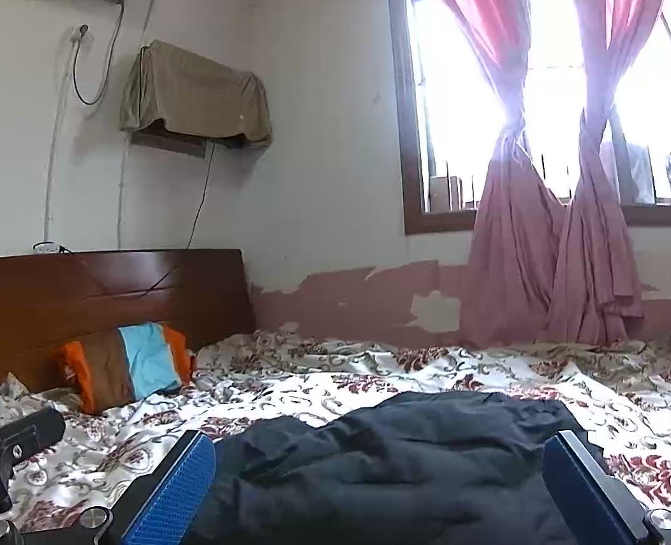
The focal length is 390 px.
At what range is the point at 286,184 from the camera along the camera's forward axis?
1.951 m

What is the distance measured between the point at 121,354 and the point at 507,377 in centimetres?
122.3

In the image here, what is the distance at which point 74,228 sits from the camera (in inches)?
51.33

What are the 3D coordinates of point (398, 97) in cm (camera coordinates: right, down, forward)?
(26.2, -79.4, 163.2)

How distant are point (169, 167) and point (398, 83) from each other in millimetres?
1117

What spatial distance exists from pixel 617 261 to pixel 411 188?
0.871 meters

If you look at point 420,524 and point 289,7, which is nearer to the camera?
point 420,524

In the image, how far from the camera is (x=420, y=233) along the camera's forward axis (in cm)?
158.5

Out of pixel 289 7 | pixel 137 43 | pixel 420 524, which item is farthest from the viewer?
pixel 289 7

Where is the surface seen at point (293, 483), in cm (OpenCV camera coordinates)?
(-4.6, 21.1, 35.4)

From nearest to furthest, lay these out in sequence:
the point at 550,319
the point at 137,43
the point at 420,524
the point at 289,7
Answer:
the point at 420,524
the point at 550,319
the point at 137,43
the point at 289,7

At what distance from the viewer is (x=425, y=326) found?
1565 mm

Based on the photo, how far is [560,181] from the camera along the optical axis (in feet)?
4.266

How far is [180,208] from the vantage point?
1761 millimetres

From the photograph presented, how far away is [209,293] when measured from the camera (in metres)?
1.772

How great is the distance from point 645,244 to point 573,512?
1477 mm

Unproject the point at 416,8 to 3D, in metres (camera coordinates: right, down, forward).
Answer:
(0.354, -1.334, 1.605)

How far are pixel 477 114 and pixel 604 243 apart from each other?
0.750m

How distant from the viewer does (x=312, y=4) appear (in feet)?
6.277

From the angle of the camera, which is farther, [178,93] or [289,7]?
[289,7]

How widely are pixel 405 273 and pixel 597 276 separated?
772 millimetres

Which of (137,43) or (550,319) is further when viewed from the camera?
(137,43)

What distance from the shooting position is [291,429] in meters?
0.541
